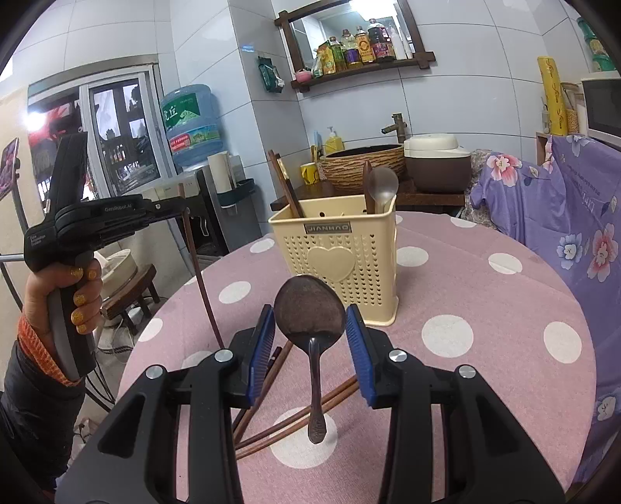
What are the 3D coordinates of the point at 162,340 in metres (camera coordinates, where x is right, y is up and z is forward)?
(-0.266, -0.163, 0.349)

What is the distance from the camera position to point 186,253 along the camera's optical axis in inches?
46.72

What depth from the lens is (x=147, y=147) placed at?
3.213ft

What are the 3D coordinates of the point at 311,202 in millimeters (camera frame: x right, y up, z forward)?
(2, 65, 317)

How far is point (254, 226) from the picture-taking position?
1198mm

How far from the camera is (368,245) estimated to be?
239mm

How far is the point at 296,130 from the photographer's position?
1.183 metres

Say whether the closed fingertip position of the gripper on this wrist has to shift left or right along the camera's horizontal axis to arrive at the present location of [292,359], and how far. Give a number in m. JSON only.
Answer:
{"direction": "left", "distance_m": 0.023}

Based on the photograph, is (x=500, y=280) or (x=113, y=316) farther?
(x=113, y=316)

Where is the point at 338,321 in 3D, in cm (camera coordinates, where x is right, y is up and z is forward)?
(1.4, -3.6, 11.5)

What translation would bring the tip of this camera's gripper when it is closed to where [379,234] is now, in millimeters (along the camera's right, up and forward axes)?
(67, 52, 98)

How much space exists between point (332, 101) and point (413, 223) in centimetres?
94.0

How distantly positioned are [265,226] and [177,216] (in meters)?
1.002

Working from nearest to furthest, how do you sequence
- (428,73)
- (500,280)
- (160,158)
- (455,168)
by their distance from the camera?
(500,280) → (455,168) → (428,73) → (160,158)

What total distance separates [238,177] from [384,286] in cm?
100.4

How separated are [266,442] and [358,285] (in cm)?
20.4

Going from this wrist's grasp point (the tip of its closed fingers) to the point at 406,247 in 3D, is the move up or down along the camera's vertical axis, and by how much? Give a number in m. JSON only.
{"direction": "up", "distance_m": 0.043}

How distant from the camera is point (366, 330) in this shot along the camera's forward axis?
93 mm

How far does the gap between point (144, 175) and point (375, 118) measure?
1.242 meters

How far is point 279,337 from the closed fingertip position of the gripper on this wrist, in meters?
0.210

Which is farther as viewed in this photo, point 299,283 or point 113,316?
point 113,316

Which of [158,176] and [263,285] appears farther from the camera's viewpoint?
[158,176]

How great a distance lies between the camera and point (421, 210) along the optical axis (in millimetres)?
765

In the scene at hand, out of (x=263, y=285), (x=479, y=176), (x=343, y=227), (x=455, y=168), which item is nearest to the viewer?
(x=343, y=227)

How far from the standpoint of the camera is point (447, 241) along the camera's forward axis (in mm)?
423

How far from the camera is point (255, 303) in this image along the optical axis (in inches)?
15.73

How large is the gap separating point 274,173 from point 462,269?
918mm
